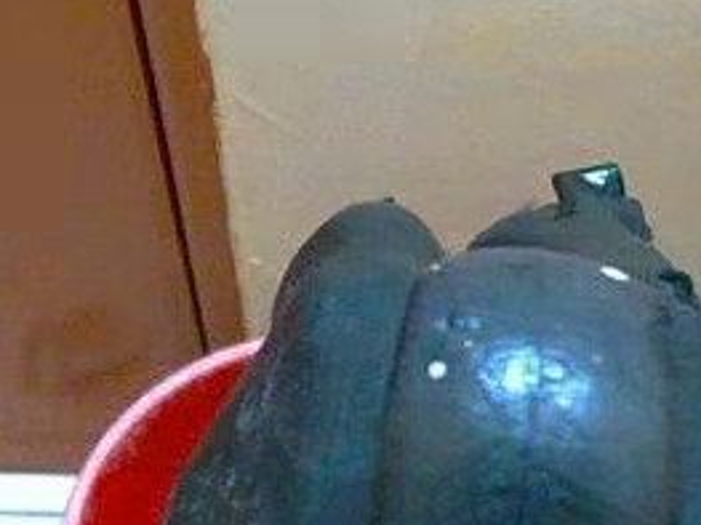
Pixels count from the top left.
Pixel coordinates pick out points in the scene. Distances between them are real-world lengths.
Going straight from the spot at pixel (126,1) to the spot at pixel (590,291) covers 0.57m.
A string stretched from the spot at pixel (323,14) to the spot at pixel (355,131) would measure 0.08m.
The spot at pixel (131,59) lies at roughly 0.63m from the camera.
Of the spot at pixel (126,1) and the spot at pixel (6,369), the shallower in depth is the spot at pixel (126,1).
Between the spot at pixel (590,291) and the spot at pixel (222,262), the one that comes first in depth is the spot at pixel (590,291).
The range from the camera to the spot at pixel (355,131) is 0.65m.
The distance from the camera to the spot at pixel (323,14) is 0.59m.
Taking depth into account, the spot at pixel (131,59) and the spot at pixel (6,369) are 0.33m apart.
